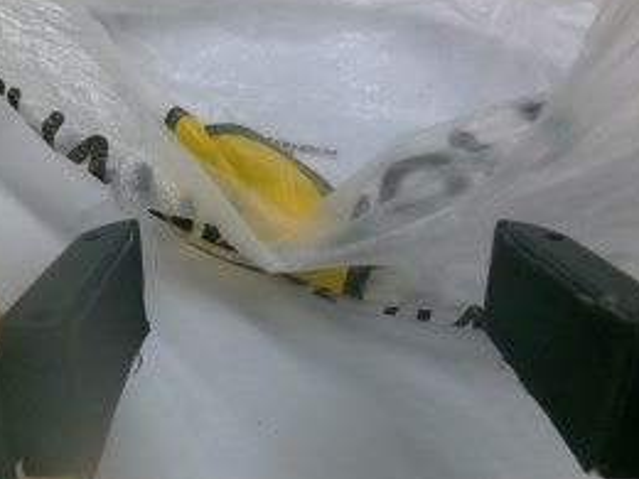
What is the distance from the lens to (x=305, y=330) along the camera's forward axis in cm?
16.8

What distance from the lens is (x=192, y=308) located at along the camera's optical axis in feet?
0.580

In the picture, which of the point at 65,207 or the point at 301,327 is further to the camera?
the point at 65,207

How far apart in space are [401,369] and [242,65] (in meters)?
0.166

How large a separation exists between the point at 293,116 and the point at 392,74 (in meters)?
0.048

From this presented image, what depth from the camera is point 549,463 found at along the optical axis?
140 mm

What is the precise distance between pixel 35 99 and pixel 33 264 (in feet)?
0.219

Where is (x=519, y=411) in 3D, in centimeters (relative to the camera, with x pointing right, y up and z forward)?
(5.3, -4.5, 14.9)

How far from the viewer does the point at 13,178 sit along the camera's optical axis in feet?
0.742

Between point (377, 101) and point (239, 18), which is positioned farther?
point (239, 18)

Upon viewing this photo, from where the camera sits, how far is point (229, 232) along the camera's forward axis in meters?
0.152

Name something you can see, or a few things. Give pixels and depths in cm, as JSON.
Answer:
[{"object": "plastic bag", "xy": [433, 74], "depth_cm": 23.4}]

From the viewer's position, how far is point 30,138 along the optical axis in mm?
241

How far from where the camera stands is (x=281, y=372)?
160 mm

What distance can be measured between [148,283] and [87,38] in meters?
0.088

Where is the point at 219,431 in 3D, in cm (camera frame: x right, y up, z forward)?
(-2.9, -5.4, 15.2)

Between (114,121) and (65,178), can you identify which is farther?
(65,178)

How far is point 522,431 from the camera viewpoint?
0.145m
